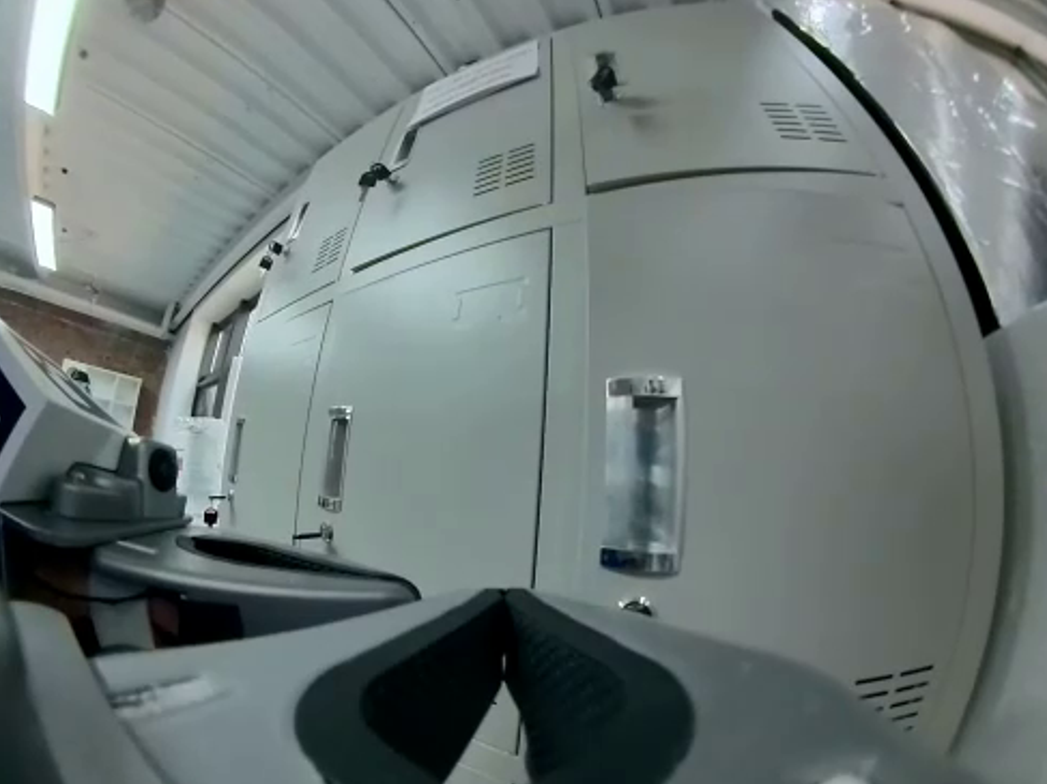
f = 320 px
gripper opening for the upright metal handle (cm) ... 4.6
